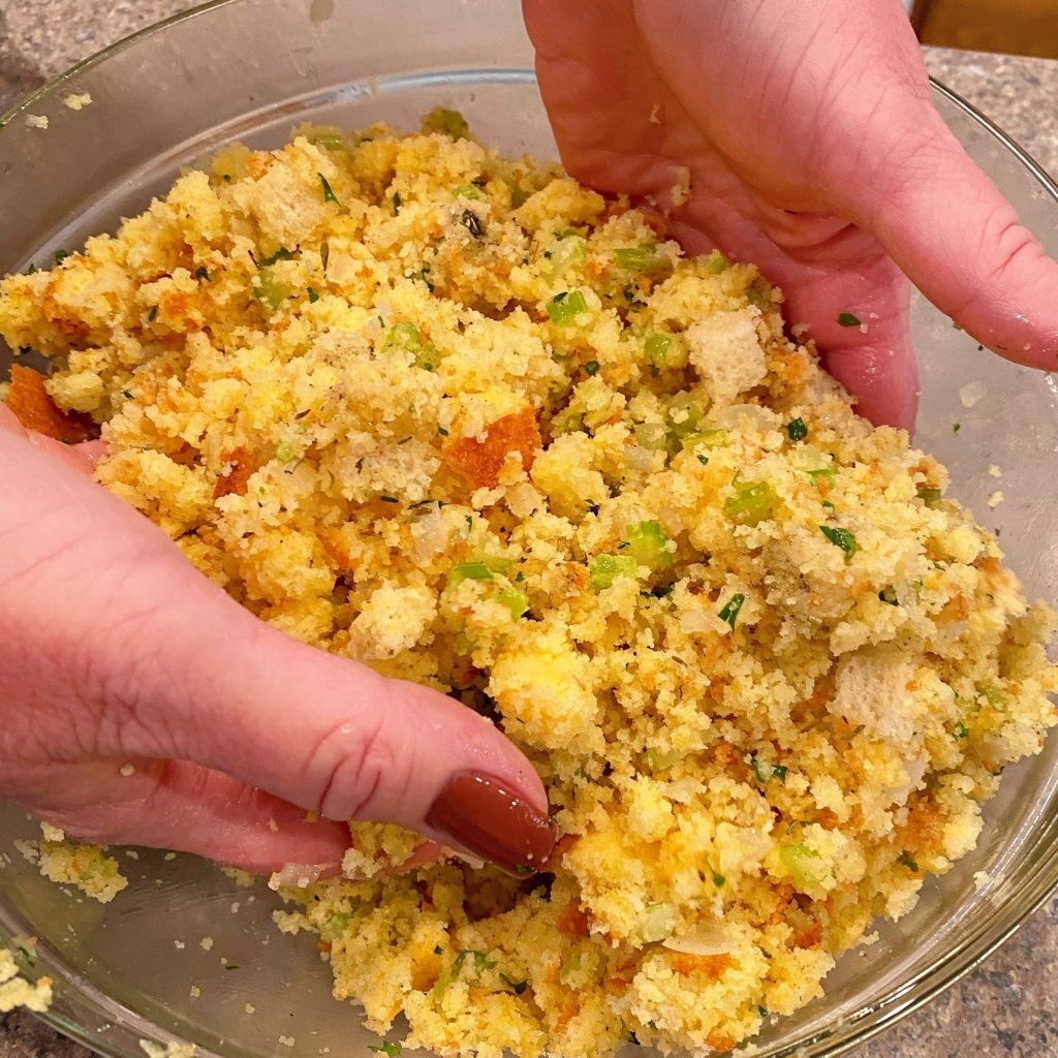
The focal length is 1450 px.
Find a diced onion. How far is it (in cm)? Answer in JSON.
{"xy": [702, 940], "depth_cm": 20.0}
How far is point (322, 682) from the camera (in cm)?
18.0
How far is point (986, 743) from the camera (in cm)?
21.2
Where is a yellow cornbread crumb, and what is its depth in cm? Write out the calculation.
Pixel: (83, 869)
Edges: (40, 849), (124, 887)
Size in the image = sqrt((124 - 40)^2 + (887 - 849)^2) = 92 px
Actual size ≈ 1.4 cm
Distance = focal length * actual size / size in the image = 1450 * 1.4 / 92 = 22.1 cm
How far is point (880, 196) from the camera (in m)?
0.200
